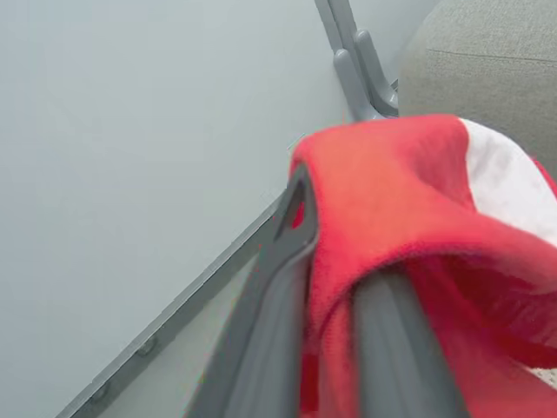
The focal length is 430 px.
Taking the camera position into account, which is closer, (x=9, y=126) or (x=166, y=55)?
(x=9, y=126)

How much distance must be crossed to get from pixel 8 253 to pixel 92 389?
262 mm

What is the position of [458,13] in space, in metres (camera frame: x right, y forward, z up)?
(0.220, 0.475, 0.238)

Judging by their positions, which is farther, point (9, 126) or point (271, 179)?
point (271, 179)

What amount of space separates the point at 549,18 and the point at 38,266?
25.93 inches

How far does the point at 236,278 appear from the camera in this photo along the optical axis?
79.0 centimetres

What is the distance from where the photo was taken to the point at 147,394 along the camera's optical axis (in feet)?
2.324

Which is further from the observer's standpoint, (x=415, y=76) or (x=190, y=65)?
(x=190, y=65)

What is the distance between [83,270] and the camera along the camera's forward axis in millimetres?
601

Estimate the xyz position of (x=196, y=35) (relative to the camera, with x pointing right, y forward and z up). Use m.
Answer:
(-0.114, 0.577, 0.243)

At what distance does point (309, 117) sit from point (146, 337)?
0.452 m

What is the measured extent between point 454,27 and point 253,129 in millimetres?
349

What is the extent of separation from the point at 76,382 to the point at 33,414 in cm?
6.2

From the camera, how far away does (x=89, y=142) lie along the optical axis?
0.544 metres

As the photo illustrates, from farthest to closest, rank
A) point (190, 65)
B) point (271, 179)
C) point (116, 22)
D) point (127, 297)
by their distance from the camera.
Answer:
point (271, 179), point (127, 297), point (190, 65), point (116, 22)

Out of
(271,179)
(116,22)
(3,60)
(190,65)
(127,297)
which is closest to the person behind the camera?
(3,60)

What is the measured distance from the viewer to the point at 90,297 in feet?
2.039

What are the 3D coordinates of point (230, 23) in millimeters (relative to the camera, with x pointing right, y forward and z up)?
(-70, 602, 272)

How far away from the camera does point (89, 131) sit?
539 mm

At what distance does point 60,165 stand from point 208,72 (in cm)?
23.1

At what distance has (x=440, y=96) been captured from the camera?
0.484 metres

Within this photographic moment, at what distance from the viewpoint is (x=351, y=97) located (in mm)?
803

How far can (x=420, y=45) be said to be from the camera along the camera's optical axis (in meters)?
0.501
